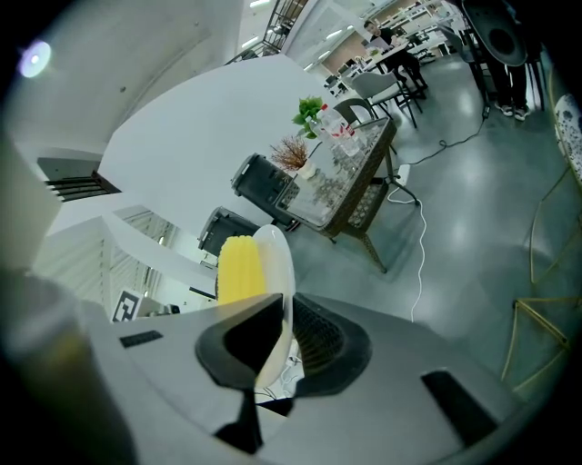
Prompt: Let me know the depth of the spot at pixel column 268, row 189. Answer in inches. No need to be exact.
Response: 65 inches.

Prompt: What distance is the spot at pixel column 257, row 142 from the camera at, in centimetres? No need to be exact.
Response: 178 centimetres.

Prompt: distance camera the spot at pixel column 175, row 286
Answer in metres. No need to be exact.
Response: 3.47 metres.

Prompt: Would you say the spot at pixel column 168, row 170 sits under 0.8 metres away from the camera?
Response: No.

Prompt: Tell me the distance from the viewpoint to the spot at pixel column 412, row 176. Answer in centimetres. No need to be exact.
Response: 87 centimetres.

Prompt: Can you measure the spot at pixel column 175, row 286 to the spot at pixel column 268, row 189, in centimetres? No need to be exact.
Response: 451 centimetres.

